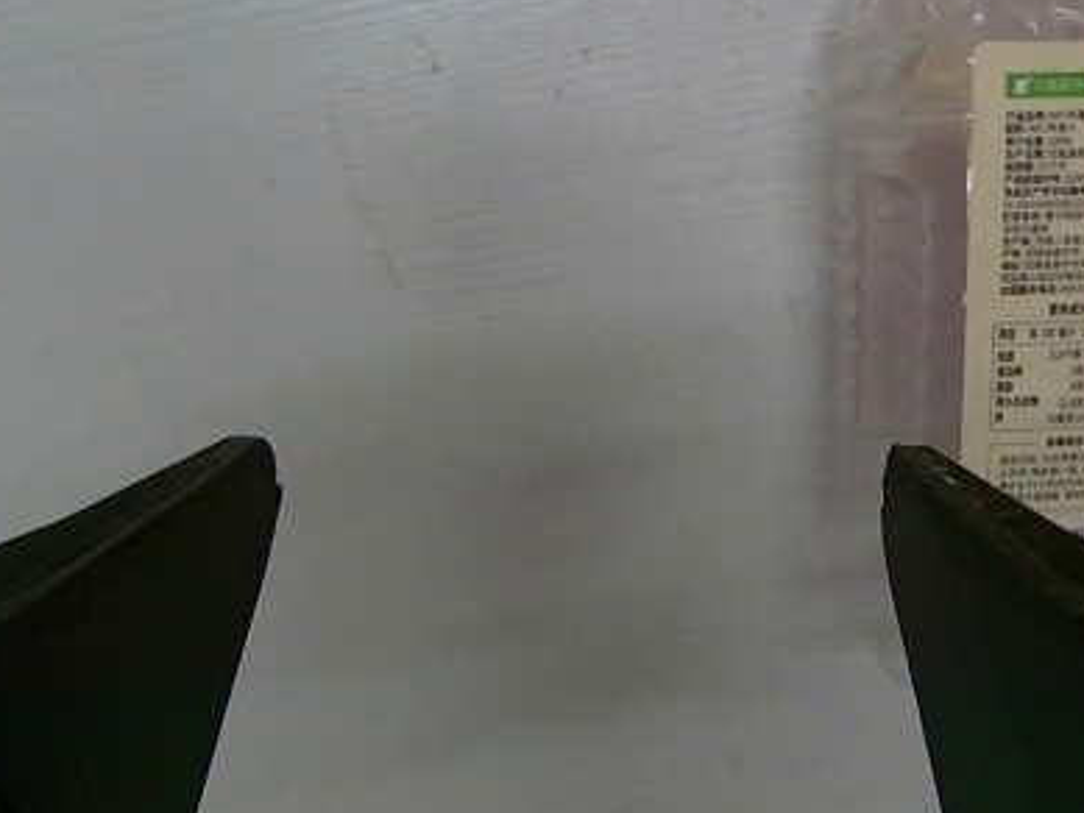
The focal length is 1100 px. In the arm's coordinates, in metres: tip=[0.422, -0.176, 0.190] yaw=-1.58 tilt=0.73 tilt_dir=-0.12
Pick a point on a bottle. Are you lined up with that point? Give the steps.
Bottle: pixel (1018, 54)
Spot straight below the gripper: (538, 304)
Offset right in the image ≈ 0.105 m
Offset up in the image ≈ 0.066 m
Image right, in the arm's axes = (cos(yaw), sin(yaw)) = (cos(-1.58), sin(-1.58)) = (-0.009, -1.000)
Image up, in the arm's axes = (-sin(yaw), cos(yaw)) = (1.000, -0.009)
Move = offset right * image right + offset up * image up = 0.105 * (-0.009, -1.000) + 0.066 * (1.000, -0.009) = (0.065, -0.106) m
New position = tip + move = (0.422, -0.176) + (0.065, -0.106) = (0.487, -0.282) m
Length of the move = sqrt(0.065^2 + (-0.106)^2) = 0.124 m
Lined up (within 0.02 m)? 0.124 >= 0.02, so no
